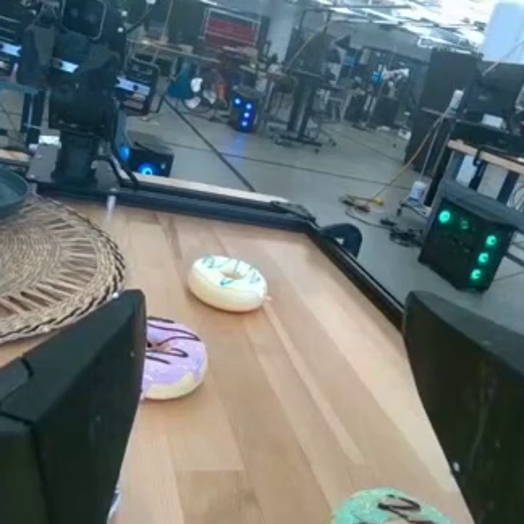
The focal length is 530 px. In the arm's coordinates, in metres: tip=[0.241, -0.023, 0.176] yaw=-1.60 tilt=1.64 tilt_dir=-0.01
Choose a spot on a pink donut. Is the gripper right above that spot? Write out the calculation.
Pink donut: pixel (175, 351)
Spot straight below the gripper: below the image
Gap right in the image ≈ -0.004 m
Gap up in the image ≈ 0.249 m
Image right, in the arm's axes = (cos(yaw), sin(yaw)) = (cos(-1.60), sin(-1.60)) = (-0.029, -1.000)
Image up, in the arm's axes = (-sin(yaw), cos(yaw)) = (1.000, -0.029)
Move = gap right * image right + gap up * image up = -0.004 * (-0.029, -1.000) + 0.249 * (1.000, -0.029) = (0.249, -0.003) m
New position = tip + move = (0.241, -0.023) + (0.249, -0.003) = (0.490, -0.026) m
Length of the move = sqrt(0.249^2 + (-0.003)^2) = 0.249 m
Lined up (within 0.02 m)? 0.249 >= 0.02, so no
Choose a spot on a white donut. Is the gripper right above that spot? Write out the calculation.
White donut: pixel (225, 280)
Spot straight below the gripper: below the image
Gap right in the image ≈ 0.035 m
Gap up in the image ≈ 0.401 m
Image right, in the arm's axes = (cos(yaw), sin(yaw)) = (cos(-1.60), sin(-1.60)) = (-0.029, -1.000)
Image up, in the arm's axes = (-sin(yaw), cos(yaw)) = (1.000, -0.029)
Move = gap right * image right + gap up * image up = 0.035 * (-0.029, -1.000) + 0.401 * (1.000, -0.029) = (0.400, -0.047) m
New position = tip + move = (0.241, -0.023) + (0.400, -0.047) = (0.641, -0.070) m
Length of the move = sqrt(0.400^2 + (-0.047)^2) = 0.403 m
Lined up (within 0.02 m)? 0.403 >= 0.02, so no
